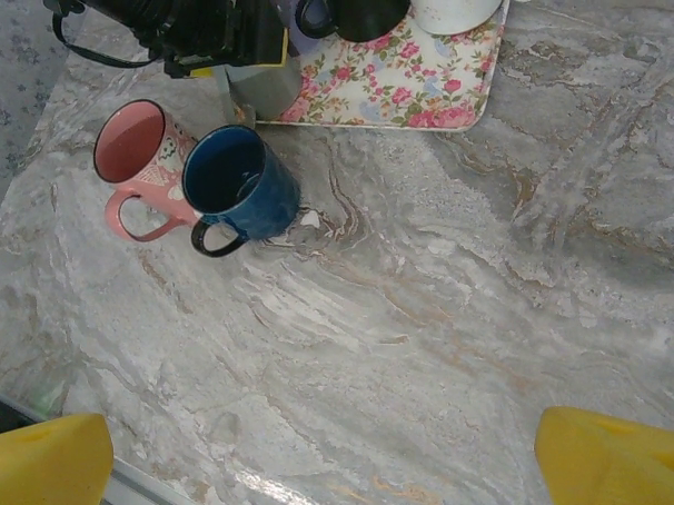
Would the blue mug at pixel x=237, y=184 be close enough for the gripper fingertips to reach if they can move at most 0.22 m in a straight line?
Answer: Nope.
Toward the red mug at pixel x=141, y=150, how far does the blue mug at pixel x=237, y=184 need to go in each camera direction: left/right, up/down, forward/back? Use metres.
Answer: Left by 0.097 m; up by 0.032 m; back by 0.016 m.
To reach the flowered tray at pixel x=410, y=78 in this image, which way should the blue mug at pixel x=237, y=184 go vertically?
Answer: Up.
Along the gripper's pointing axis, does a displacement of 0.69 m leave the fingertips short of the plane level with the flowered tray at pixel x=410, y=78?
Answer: Nope.
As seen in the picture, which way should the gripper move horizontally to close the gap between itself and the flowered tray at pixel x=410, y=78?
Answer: Right.
